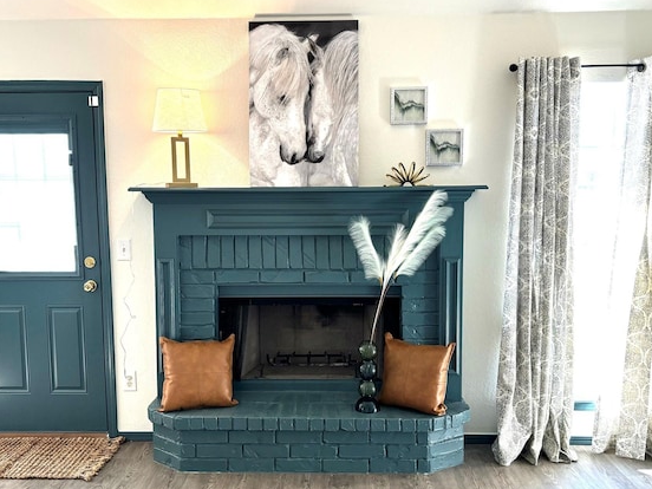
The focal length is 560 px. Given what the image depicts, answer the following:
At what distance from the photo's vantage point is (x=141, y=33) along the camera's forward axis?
299 cm

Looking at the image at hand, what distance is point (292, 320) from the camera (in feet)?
10.5

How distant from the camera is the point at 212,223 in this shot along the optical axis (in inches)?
116

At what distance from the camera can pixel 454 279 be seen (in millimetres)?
3001

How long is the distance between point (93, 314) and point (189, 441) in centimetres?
93

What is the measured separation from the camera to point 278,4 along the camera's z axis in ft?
9.45

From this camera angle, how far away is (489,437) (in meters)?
3.21

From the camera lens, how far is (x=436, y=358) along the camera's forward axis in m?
2.85

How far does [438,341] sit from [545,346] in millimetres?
544

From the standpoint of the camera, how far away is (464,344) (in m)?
3.17

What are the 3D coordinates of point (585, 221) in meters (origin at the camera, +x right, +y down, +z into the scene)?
(1.43, -0.13, 3.12)

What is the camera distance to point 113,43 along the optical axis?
9.84ft

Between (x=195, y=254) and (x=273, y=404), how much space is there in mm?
899

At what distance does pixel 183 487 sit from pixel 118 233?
54.5 inches

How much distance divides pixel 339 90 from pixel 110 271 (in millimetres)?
1619

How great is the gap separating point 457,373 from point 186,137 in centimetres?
194

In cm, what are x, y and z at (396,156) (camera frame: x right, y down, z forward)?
(38, -48, 305)

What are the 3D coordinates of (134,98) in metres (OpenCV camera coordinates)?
(-1.05, -0.80, 3.03)
